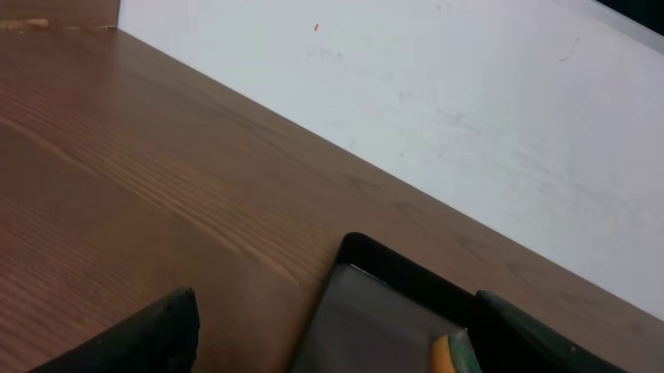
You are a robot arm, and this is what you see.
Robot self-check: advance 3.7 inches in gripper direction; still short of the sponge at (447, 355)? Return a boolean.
True
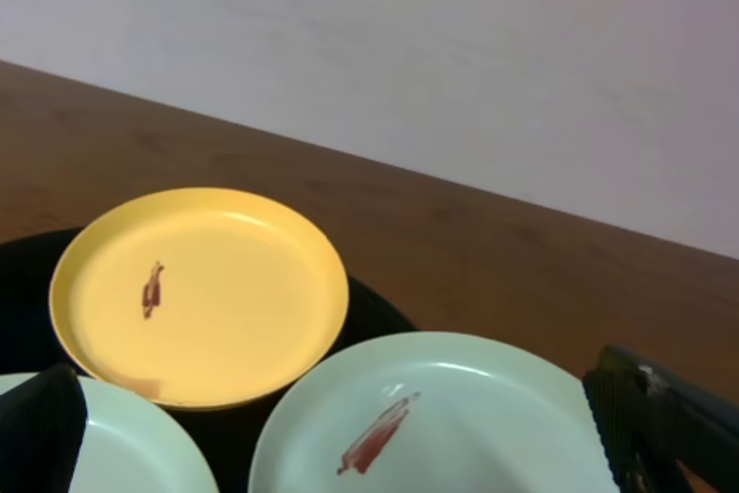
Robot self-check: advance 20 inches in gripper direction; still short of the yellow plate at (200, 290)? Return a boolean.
False
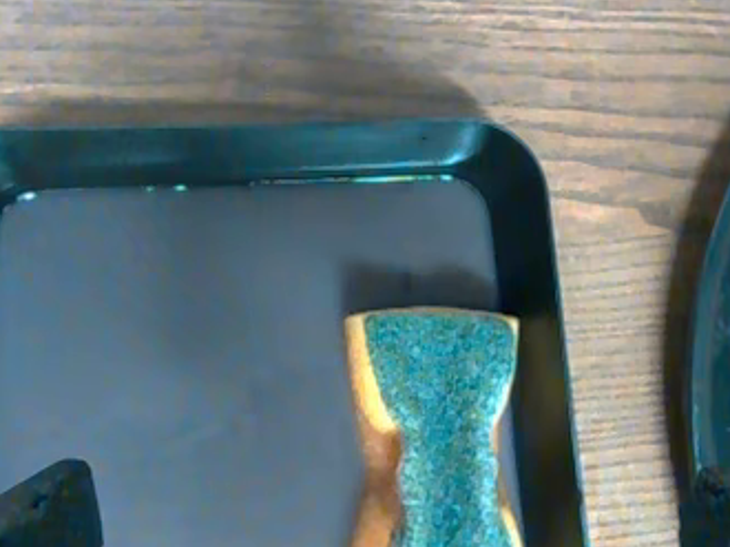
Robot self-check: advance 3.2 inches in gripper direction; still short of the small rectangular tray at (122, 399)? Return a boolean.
True
